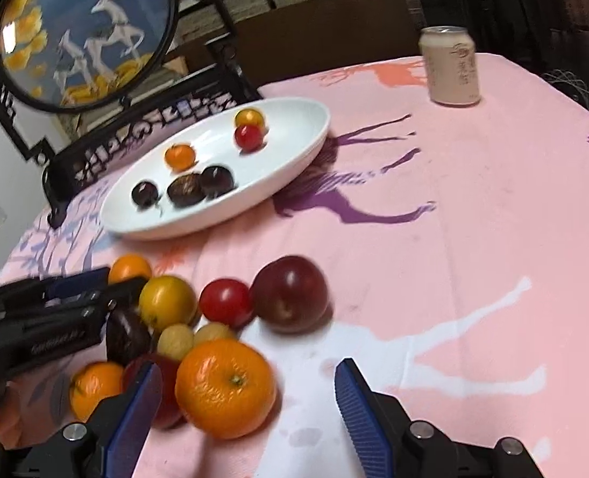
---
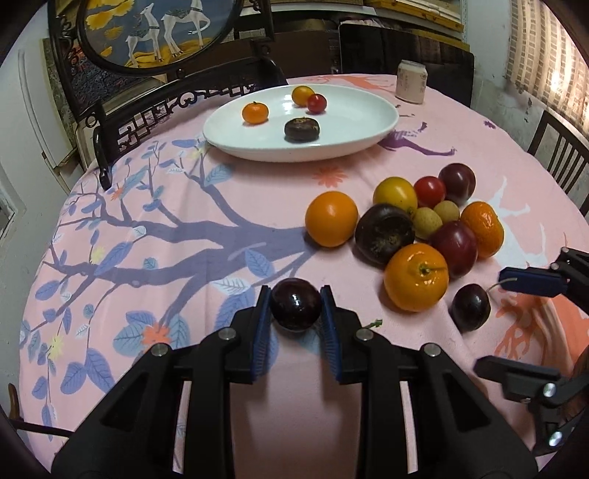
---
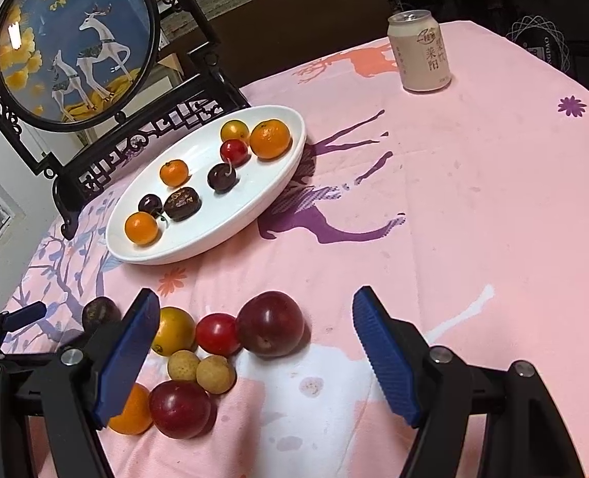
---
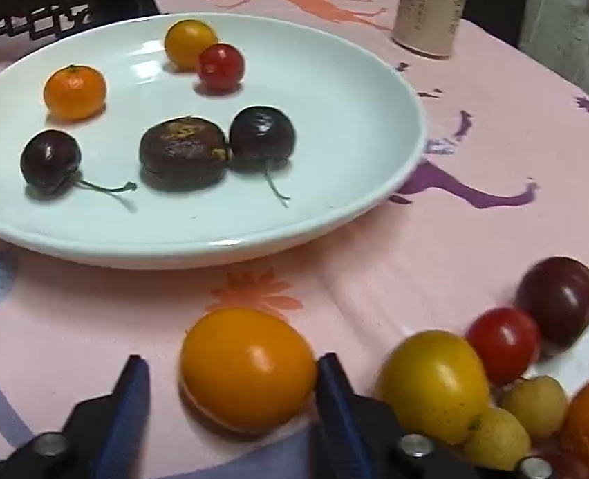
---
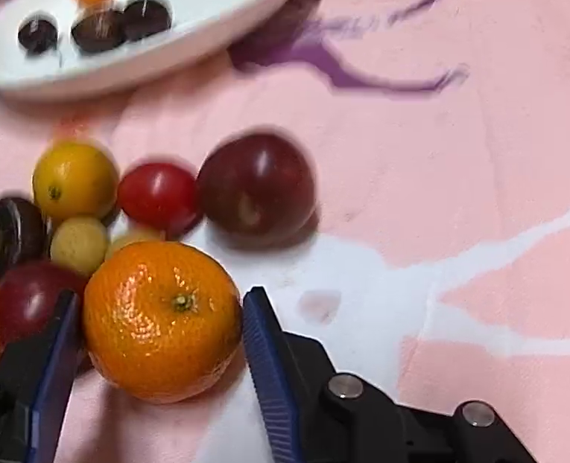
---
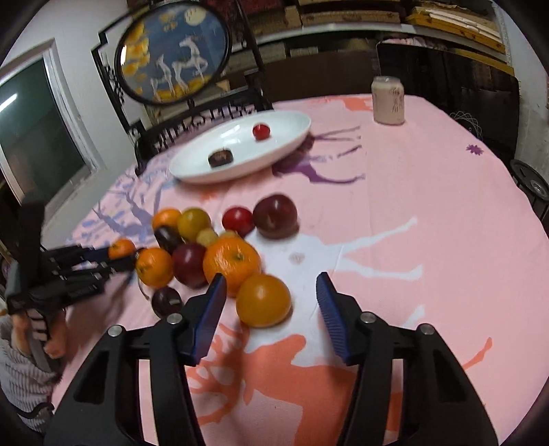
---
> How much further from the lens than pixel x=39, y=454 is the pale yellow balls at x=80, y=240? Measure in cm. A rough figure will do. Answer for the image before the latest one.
9 centimeters
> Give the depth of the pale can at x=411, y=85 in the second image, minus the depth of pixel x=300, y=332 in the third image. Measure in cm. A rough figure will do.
16 centimeters
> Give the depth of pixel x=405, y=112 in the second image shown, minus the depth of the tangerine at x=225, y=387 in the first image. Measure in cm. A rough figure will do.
20 centimeters
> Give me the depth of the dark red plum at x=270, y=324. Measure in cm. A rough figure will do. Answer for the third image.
17 centimeters
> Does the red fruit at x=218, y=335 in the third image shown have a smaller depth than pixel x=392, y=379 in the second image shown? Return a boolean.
false
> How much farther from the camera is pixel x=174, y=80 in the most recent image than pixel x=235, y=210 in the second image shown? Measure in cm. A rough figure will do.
20 centimeters
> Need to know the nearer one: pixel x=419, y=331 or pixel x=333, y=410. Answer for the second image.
pixel x=333, y=410
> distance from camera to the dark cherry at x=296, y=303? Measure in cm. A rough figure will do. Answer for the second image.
11 centimeters
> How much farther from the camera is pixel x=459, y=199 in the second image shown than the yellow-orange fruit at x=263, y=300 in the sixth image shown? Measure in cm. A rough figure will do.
4 centimeters
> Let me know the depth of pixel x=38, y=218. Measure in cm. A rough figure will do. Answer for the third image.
107 centimeters
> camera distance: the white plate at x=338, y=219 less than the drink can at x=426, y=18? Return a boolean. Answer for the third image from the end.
true
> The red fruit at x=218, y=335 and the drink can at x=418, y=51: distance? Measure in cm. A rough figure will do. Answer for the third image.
33 centimeters
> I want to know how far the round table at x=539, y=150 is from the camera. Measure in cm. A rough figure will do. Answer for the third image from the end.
28 centimeters
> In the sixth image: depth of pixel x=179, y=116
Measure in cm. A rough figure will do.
46 centimeters
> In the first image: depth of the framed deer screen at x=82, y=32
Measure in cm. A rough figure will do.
35 centimeters
